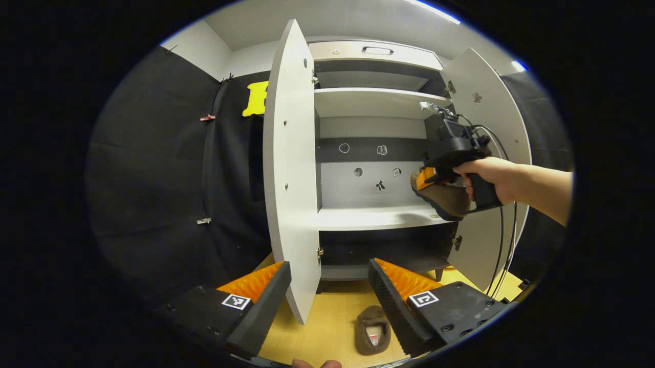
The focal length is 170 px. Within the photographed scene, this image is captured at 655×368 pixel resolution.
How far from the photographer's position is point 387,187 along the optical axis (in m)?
0.692

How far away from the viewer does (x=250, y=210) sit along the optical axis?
0.914 m

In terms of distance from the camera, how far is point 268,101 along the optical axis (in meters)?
0.173

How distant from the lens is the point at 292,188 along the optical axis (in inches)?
9.80

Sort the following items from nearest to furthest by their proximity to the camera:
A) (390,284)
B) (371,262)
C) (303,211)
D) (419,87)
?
(390,284) → (371,262) → (303,211) → (419,87)

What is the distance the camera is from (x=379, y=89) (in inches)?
16.10

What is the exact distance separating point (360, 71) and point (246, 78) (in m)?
0.884

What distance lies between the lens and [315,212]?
0.419 m

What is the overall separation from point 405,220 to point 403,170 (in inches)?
12.66

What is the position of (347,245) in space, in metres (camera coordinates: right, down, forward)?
(0.090, 0.287, 0.669)

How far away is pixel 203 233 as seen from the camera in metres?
0.764

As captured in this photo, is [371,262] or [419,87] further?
[419,87]

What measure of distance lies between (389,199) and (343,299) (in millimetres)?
512

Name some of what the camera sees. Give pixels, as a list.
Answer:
- shoe (450, 200)

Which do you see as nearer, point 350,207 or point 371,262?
point 371,262

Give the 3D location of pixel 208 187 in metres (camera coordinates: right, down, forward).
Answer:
(-0.728, 0.004, 0.815)

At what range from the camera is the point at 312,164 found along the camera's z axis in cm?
40.0

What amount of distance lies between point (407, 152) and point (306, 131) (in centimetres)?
52.3
